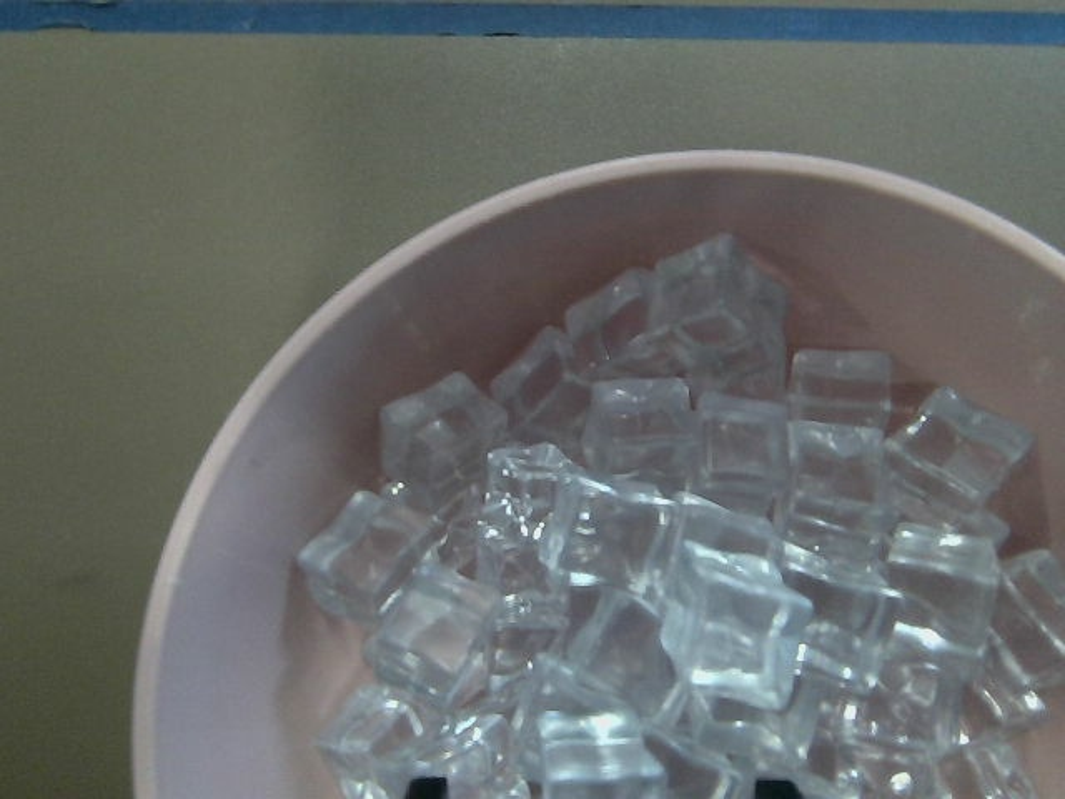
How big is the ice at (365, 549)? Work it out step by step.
Actual span ≈ 2.9 cm
Endpoints: (321, 605), (402, 503)
Span in the image = √((402 − 321)² + (605 − 503)²) = 130 px
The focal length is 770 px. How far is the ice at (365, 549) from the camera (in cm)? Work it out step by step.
Depth = focal length × actual span / span in the image = 770 × 2.9 / 130 = 17.2 cm
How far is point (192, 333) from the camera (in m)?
0.231
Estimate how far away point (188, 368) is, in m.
0.231
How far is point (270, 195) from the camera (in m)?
0.232
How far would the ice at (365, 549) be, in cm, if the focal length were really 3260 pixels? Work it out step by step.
Depth = focal length × actual span / span in the image = 3260 × 2.9 / 130 = 72.7 cm
